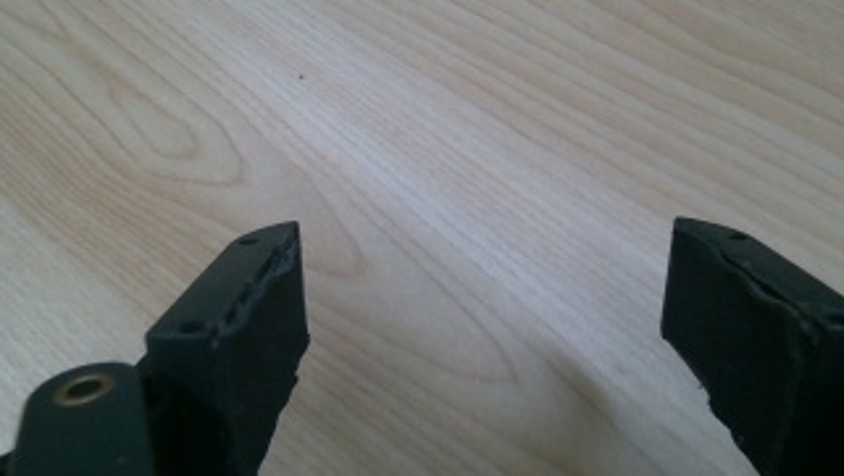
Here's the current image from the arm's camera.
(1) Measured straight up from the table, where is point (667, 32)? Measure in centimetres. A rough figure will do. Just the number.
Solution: 0
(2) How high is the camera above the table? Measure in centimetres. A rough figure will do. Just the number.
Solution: 12
